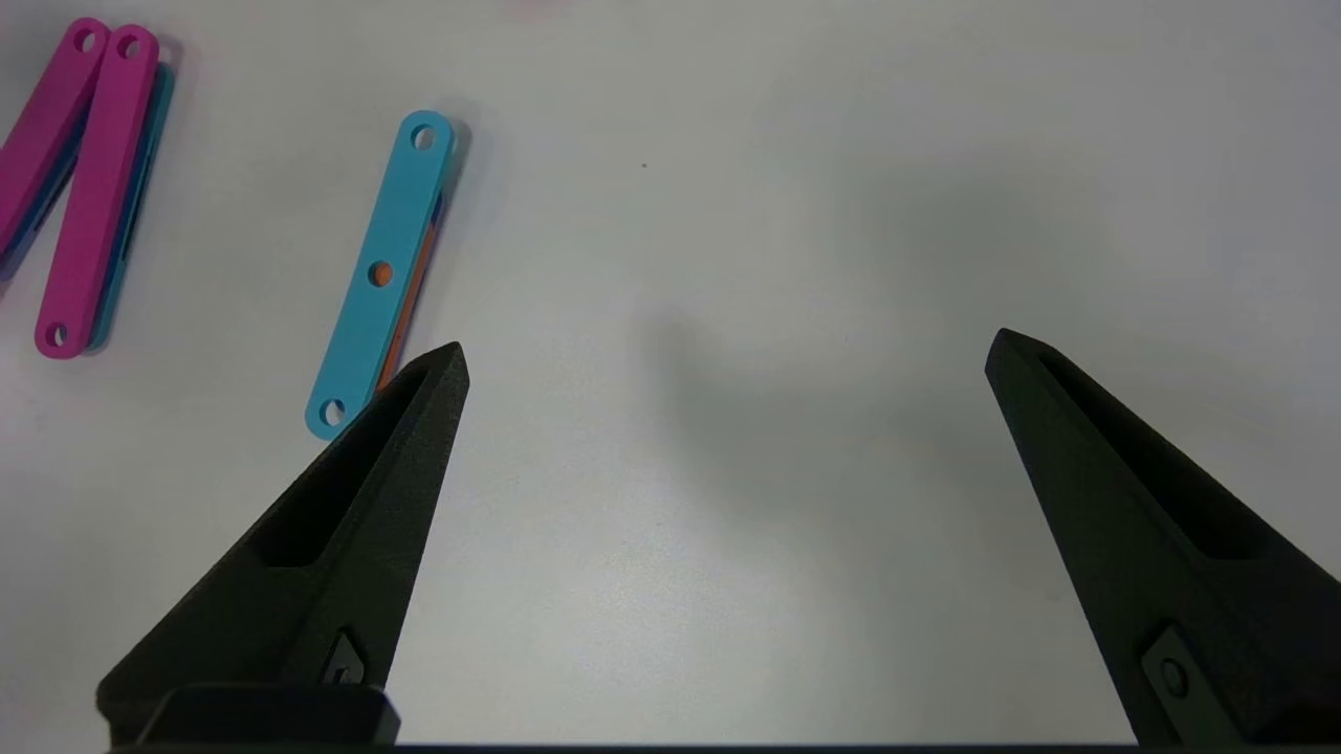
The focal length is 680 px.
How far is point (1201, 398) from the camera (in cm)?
20.5
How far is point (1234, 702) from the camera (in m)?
0.065
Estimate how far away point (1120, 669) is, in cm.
8.4
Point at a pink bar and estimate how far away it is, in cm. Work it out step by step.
Position in the image: (113, 127)
Edges: (71, 186), (124, 199)
Span in the image = √((124 − 71)² + (199 − 186)²) = 55 px
True span ≈ 2.1 cm
Depth = focal length × true span / span in the image = 680 × 2.1 / 55 = 26.0 cm
